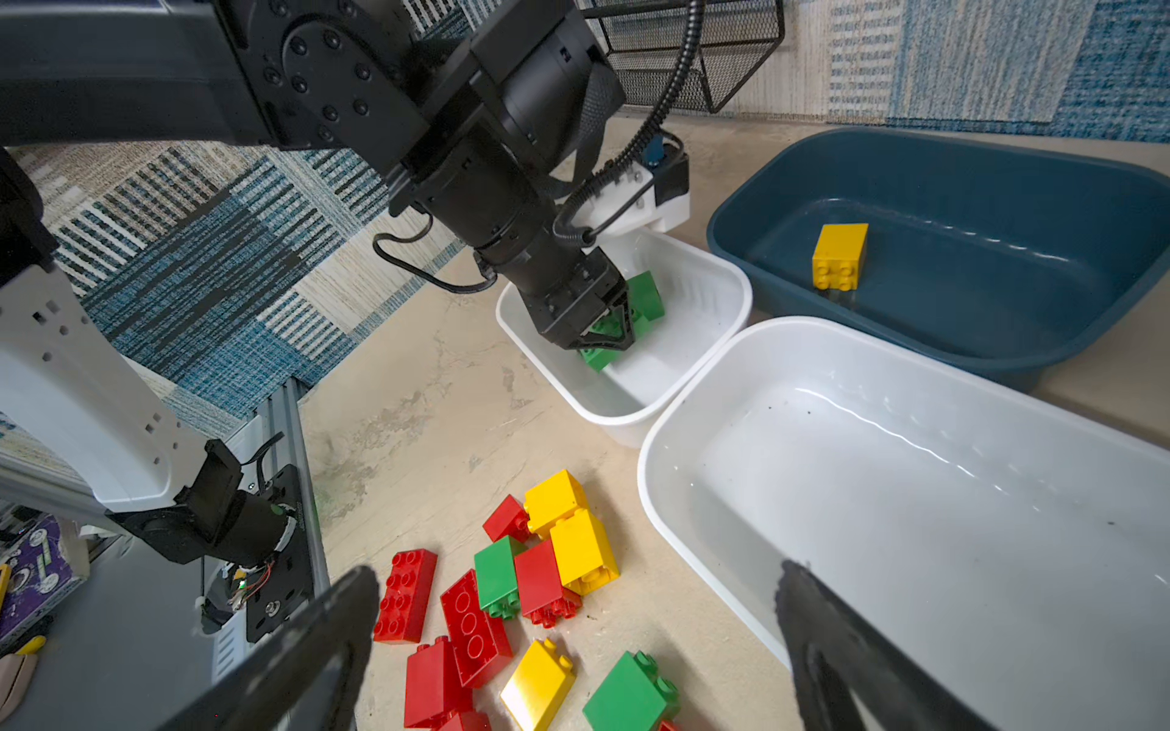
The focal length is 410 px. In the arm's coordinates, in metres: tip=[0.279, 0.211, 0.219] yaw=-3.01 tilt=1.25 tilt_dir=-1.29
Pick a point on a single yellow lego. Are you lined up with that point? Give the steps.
Single yellow lego: at (838, 255)
Going straight down, the gripper lands at: (724, 695)
Error right in the picture ≈ 0.158 m
Error up in the picture ≈ 0.249 m
Picture right, in the arm's axes = (cos(yaw), sin(yaw)) = (cos(-3.01), sin(-3.01)) = (-0.991, -0.131)
Picture up, in the arm's axes = (-sin(yaw), cos(yaw)) = (0.131, -0.991)
Move = error right × picture right + error up × picture up = 0.158 × (-0.991, -0.131) + 0.249 × (0.131, -0.991) = (-0.124, -0.267) m
New position = tip + move = (0.279, 0.211) + (-0.124, -0.267) = (0.155, -0.056) m
Length of the move = √((-0.124)² + (-0.267)²) = 0.294 m
Lined up (within 0.02 m)? 0.294 ≥ 0.02, so no
